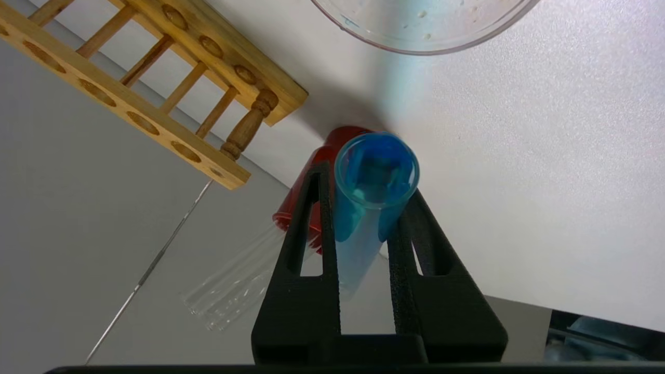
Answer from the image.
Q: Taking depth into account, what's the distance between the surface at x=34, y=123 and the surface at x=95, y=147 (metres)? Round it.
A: roughly 0.06 metres
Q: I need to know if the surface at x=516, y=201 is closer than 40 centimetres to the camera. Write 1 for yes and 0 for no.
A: 1
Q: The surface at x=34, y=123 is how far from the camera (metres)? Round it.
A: Depth: 0.34 metres.
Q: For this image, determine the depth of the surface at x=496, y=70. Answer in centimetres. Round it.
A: The camera is 16 centimetres from the surface at x=496, y=70.
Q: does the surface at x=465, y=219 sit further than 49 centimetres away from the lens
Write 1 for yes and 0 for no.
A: 0
